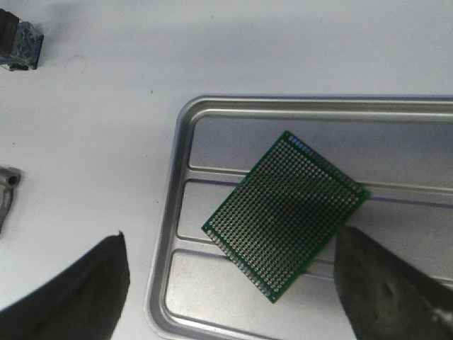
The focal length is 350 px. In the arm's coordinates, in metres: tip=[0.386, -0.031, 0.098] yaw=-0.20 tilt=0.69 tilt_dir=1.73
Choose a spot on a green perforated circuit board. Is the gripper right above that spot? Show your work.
Green perforated circuit board: at (287, 212)
Spot straight below the gripper: (276, 259)
Offset right in the image ≈ 0.008 m
Offset up in the image ≈ 0.025 m
Image right, in the arm's axes = (cos(yaw), sin(yaw)) = (cos(-0.20), sin(-0.20)) = (0.980, -0.199)
Image up, in the arm's axes = (-sin(yaw), cos(yaw)) = (0.199, 0.980)
Move = offset right × image right + offset up × image up = 0.008 × (0.980, -0.199) + 0.025 × (0.199, 0.980) = (0.013, 0.023) m
New position = tip + move = (0.386, -0.031) + (0.013, 0.023) = (0.399, -0.008) m
Length of the move = √(0.013² + 0.023²) = 0.026 m
Lined up (within 0.02 m)? 0.026 ≥ 0.02, so no
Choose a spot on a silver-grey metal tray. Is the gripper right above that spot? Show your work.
Silver-grey metal tray: at (170, 234)
Spot straight below the gripper: (276, 259)
Offset right in the image ≈ -0.067 m
Offset up in the image ≈ 0.016 m
Image right, in the arm's axes = (cos(yaw), sin(yaw)) = (cos(-0.20), sin(-0.20)) = (0.980, -0.199)
Image up, in the arm's axes = (-sin(yaw), cos(yaw)) = (0.199, 0.980)
Move = offset right × image right + offset up × image up = -0.067 × (0.980, -0.199) + 0.016 × (0.199, 0.980) = (-0.062, 0.029) m
New position = tip + move = (0.386, -0.031) + (-0.062, 0.029) = (0.324, -0.002) m
Length of the move = √((-0.062)² + 0.029²) = 0.068 m
Lined up (within 0.02 m)? 0.068 ≥ 0.02, so no
